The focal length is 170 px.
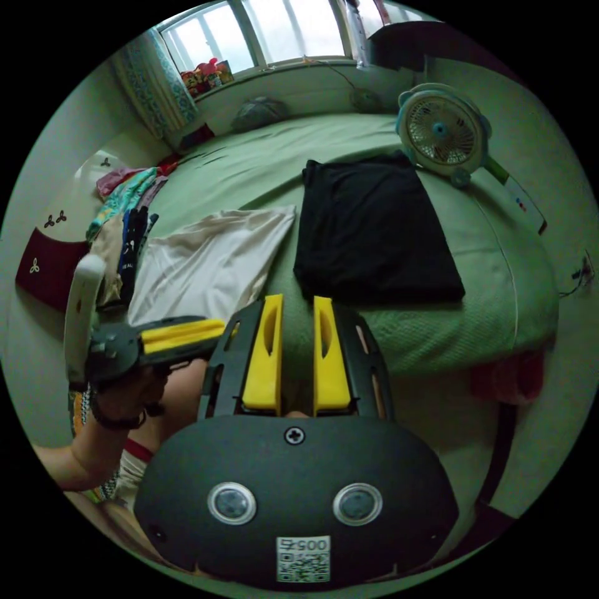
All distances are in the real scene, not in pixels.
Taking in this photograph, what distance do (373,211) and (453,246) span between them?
17.8 cm

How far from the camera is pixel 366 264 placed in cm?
25.2

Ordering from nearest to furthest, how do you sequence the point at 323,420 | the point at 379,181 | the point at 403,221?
the point at 323,420, the point at 403,221, the point at 379,181

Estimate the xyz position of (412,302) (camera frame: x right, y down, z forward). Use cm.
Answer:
(17.4, -0.1, 24.0)

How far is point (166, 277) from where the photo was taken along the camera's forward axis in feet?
1.219

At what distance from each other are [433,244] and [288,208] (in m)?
0.306

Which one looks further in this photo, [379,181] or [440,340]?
[379,181]

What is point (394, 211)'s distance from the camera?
0.282 meters

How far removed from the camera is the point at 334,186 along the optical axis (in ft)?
1.091

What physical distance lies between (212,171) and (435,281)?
2.930 feet

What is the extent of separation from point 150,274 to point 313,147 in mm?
698

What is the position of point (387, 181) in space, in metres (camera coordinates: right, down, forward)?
(0.196, -0.275, 0.312)

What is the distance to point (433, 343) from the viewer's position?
0.228m

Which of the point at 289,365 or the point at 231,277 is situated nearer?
the point at 289,365

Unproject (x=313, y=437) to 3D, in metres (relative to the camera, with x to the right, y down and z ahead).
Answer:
(0.004, 0.041, 0.044)

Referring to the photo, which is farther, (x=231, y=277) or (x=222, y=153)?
(x=222, y=153)

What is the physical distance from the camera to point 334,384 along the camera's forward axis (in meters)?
0.067

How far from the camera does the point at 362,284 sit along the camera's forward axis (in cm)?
24.0

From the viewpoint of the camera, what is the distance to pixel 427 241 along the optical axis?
257mm

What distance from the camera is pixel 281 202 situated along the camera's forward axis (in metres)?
0.374

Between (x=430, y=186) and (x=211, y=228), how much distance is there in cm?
57.4

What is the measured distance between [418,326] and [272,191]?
0.430 metres

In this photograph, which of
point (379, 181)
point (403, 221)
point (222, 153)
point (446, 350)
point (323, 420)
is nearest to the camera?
point (323, 420)
